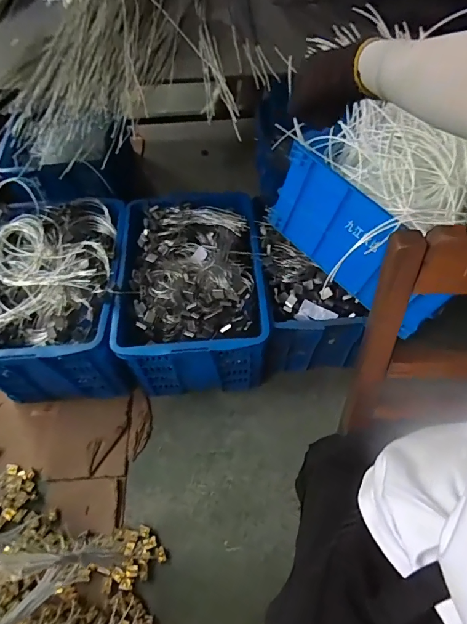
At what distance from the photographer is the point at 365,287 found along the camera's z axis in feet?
3.269

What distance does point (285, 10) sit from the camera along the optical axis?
1.115 m

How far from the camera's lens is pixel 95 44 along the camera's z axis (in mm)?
1051

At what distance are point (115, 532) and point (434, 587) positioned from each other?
3.436 feet

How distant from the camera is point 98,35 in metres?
1.057

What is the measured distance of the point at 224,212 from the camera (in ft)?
4.129

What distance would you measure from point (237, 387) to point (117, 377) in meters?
0.396

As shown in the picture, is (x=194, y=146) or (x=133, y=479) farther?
(x=194, y=146)

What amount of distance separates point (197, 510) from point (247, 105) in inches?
72.07

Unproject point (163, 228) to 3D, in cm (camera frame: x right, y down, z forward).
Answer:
(-22.5, -26.9, 122.6)

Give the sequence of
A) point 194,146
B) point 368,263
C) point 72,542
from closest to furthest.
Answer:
point 368,263, point 72,542, point 194,146

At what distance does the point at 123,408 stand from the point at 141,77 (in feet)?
3.236

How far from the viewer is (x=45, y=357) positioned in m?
1.014

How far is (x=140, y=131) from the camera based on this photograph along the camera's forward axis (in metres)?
2.113

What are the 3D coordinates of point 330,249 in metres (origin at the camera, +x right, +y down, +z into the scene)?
(0.269, -0.174, 1.047)

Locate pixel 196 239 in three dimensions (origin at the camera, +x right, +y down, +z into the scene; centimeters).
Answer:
(-12.6, -24.5, 128.6)

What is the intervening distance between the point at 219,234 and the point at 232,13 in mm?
647

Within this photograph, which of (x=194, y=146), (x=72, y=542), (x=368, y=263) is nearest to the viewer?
(x=368, y=263)

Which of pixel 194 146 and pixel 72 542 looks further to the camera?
pixel 194 146

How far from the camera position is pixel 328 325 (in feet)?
3.517

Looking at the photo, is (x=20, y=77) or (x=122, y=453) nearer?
(x=20, y=77)

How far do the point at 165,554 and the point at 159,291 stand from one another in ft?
2.510

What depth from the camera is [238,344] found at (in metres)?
1.027
